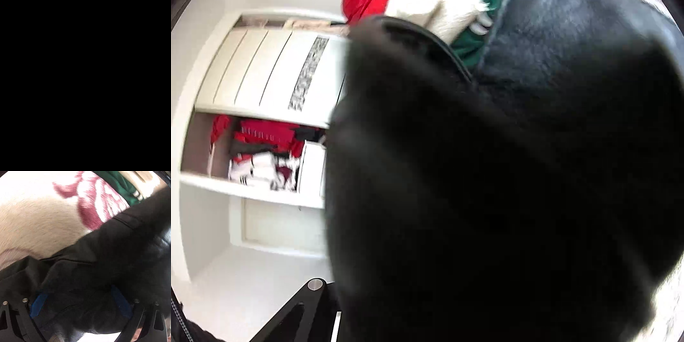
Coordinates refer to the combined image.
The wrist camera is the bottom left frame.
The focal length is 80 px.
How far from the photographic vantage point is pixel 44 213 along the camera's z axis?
10.7 centimetres

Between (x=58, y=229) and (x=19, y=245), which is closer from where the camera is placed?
(x=19, y=245)

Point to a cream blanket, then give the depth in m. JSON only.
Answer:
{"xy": [20, 223], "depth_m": 0.088}

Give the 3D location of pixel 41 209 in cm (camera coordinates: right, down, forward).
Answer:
(-7.2, -7.9, 10.3)

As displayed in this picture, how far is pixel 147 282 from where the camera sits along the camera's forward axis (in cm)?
6.4

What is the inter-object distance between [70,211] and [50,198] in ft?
0.153

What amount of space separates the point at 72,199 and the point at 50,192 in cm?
4.7

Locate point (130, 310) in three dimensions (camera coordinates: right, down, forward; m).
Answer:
(0.047, 0.054, 0.059)

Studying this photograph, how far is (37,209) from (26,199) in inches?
1.28

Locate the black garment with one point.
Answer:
(106,256)

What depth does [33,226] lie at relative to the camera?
0.330 ft

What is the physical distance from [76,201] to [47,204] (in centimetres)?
5.9

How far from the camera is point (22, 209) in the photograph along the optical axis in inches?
3.34

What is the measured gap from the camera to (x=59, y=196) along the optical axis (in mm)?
116

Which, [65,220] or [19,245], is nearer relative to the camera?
[19,245]

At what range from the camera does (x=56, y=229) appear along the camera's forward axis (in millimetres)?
120

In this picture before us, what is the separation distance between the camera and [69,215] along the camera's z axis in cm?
12.9

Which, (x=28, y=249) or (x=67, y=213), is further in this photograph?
(x=67, y=213)
